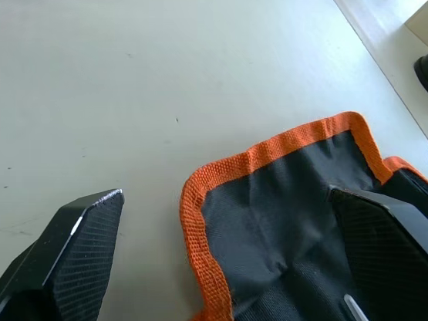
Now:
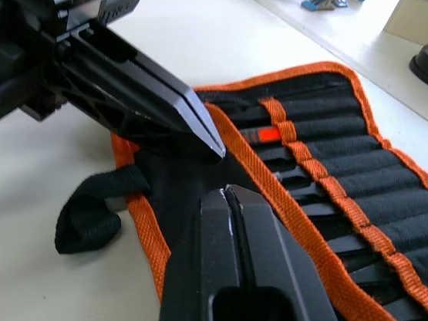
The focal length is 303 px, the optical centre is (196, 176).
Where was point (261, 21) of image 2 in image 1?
out of view
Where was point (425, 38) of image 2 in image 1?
out of view
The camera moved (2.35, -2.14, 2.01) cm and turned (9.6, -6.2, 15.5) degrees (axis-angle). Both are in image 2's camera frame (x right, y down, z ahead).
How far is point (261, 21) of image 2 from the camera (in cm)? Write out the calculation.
In image 1: out of view, so can't triangulate
Estimated depth ≈ 33.7 cm
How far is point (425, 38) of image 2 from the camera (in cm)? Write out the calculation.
In image 1: out of view, so can't triangulate
Estimated depth ≈ 31.7 cm
